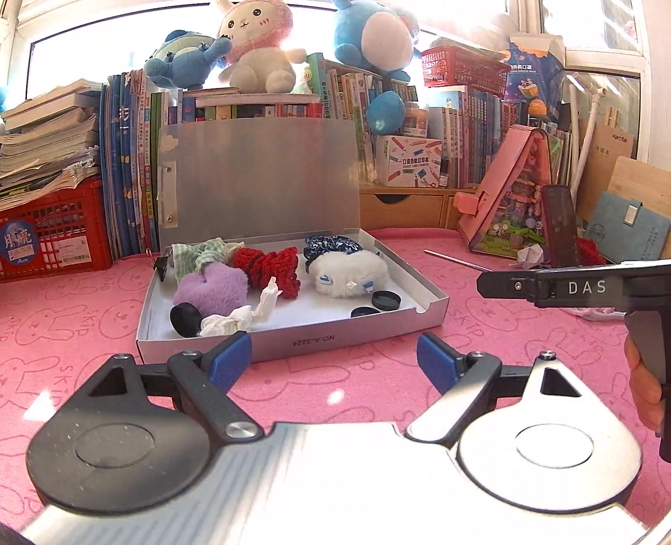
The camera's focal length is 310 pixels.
| depth order the shallow box located at 250,180 vs the white fluffy toy located at 339,275 - farther | the shallow box |
| the white fluffy toy located at 339,275 measured length | 9 centimeters |
